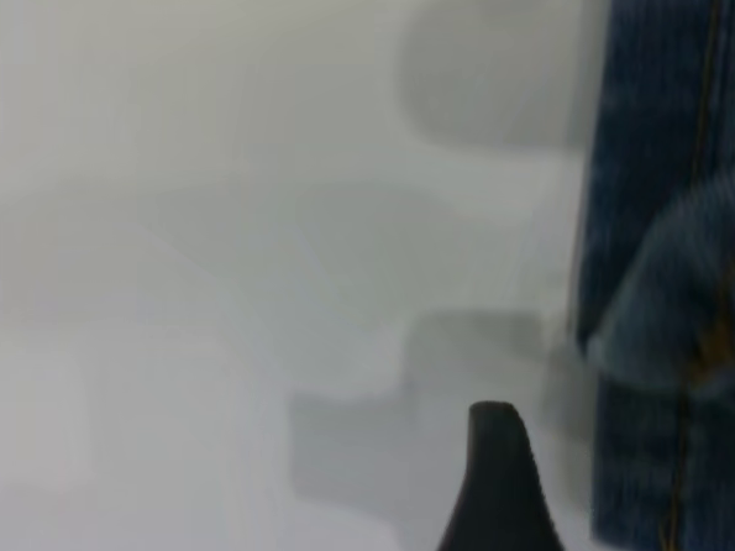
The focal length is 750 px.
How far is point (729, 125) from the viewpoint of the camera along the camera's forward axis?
0.12m

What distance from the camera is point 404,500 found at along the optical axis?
15.5 cm

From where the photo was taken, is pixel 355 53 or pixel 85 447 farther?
pixel 85 447

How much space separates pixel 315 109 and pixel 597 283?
0.06 metres

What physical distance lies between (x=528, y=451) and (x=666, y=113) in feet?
0.20

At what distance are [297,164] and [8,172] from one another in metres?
0.06

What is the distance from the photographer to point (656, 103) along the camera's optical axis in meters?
0.13

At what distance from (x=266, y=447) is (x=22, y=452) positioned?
0.06 metres

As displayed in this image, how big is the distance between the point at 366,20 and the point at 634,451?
0.09 metres

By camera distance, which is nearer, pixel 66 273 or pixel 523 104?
pixel 523 104

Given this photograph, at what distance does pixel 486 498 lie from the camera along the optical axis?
0.09 metres

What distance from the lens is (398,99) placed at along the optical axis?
5.55 inches

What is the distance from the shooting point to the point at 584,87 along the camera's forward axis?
0.435 feet

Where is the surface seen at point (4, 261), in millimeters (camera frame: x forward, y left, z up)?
(166, 78, 3)

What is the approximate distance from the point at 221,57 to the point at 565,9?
0.06 m

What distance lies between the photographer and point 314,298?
15.2 cm

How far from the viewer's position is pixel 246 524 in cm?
16.4

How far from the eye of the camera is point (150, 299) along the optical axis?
16.0cm

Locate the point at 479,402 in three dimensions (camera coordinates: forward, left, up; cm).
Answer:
(14.8, -2.2, -2.5)

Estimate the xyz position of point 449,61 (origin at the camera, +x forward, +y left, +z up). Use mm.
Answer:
(138, -15, 39)

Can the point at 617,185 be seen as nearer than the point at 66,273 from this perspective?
Yes
